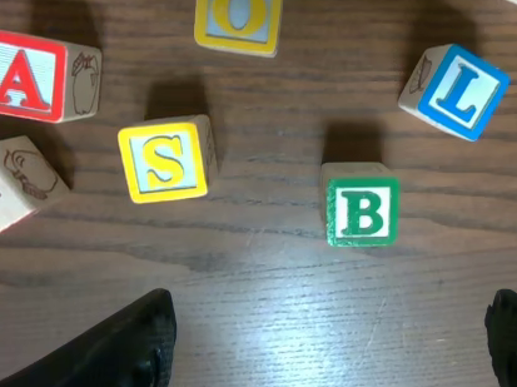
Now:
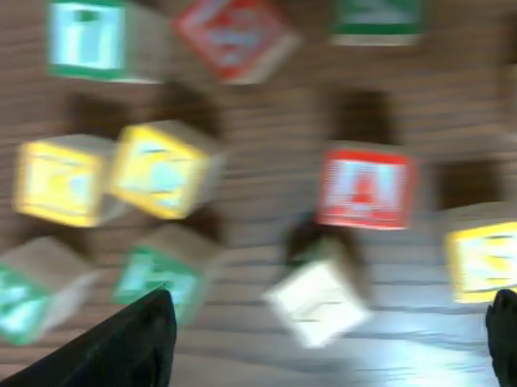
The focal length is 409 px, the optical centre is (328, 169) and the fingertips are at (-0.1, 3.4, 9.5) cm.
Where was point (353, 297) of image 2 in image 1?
[19, 192]
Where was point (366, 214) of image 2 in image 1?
[23, 103]
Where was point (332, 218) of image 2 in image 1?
out of view
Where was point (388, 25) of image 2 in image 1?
out of view
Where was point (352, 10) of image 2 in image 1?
out of view
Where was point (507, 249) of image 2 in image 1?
[174, 150]
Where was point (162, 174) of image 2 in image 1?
out of view
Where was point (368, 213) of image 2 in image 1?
[25, 102]
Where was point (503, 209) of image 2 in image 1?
[192, 118]
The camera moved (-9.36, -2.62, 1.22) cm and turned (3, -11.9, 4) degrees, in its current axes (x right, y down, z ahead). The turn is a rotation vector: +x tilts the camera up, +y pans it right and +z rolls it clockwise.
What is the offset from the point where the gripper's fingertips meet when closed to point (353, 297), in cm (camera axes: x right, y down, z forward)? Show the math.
In image 1: (19, 192)
Lens distortion: small
Without the rotation = (19, 192) rotated by (-3, 11.9, -4) degrees = (137, 226)
Disparity in x = 137 - 353 = -216 px
Pixels from centre = 137 - 328 = -191 px
Depth = (focal length * move right - pixels from centre * move ahead) / disparity = (409 * (-9.36) - (-191) * 1.22) / (-216) = (-3828.24 - (-233.02)) / (-216) = -3595.22 / (-216) = 16.6 cm
Right of the camera = (x - centre x) * depth / focal length = (353 - 328) * 16.6 / 409 = 1.0 cm
Down from the camera = (y - centre y) * depth / focal length = (297 - 169) * 16.6 / 409 = 5.2 cm
From the fingertips = (right, down, depth) - fingertips = (1.0, 5.2, 16.6) - (-0.1, 3.4, 9.5) = (1.1, 1.8, 7.1) cm
Between the fingers? no
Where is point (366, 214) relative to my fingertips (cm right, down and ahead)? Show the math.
In image 1: (23, 103)
Lens distortion: small
Without the rotation = (23, 103) rotated by (-3, 11.9, -4) degrees = (138, 147)
Disparity in x = 138 - 366 = -228 px
Pixels from centre = 138 - 328 = -190 px
Depth = (focal length * move right - pixels from centre * move ahead) / disparity = (409 * (-9.36) - (-190) * 1.22) / (-228) = (-3828.24 - (-231.8)) / (-228) = -3596.44 / (-228) = 15.8 cm
Right of the camera = (x - centre x) * depth / focal length = (366 - 328) * 15.8 / 409 = 1.5 cm
Down from the camera = (y - centre y) * depth / focal length = (214 - 169) * 15.8 / 409 = 1.7 cm
From the fingertips = (right, down, depth) - fingertips = (1.5, 1.7, 15.8) - (-0.1, 3.4, 9.5) = (1.6, -1.7, 6.3) cm
Between the fingers? no
